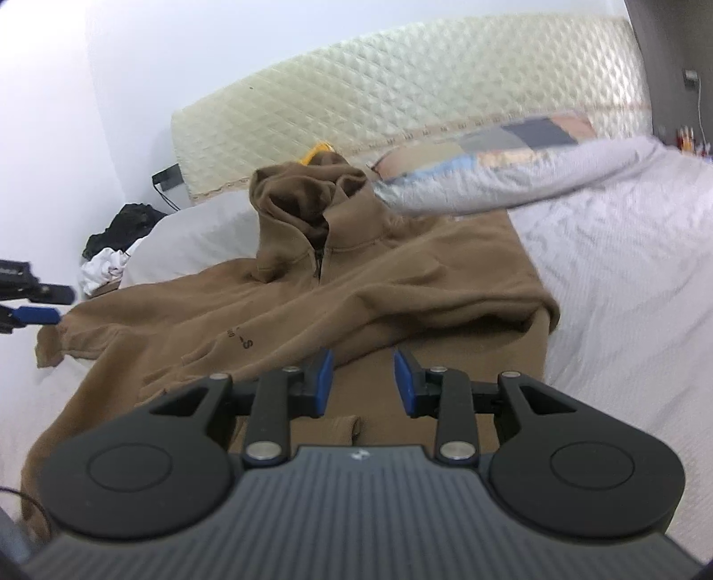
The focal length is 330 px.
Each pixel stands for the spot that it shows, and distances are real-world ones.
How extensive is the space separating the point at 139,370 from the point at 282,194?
35.2 cm

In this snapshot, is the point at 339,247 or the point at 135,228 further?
the point at 135,228

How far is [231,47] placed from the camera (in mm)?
869

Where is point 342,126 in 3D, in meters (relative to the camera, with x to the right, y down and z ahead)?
(-0.064, -0.464, 0.896)

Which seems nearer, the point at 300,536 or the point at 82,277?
the point at 300,536

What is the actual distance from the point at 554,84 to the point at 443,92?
1.293 ft

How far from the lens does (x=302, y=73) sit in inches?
32.57

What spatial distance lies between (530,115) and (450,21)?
37.0cm

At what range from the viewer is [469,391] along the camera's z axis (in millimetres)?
83

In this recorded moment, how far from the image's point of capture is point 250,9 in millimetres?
795

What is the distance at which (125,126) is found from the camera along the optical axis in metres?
1.004

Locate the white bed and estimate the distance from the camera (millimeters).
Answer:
[624,277], 307 millimeters

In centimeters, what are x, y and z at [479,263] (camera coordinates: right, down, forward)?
(12.4, -2.4, 34.5)

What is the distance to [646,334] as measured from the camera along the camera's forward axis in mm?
225

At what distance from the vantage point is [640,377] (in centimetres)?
19.2

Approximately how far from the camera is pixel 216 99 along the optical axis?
0.893 metres

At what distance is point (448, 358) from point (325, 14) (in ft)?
3.622

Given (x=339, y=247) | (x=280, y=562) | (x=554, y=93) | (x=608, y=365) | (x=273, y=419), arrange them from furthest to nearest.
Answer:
(x=554, y=93)
(x=339, y=247)
(x=608, y=365)
(x=273, y=419)
(x=280, y=562)
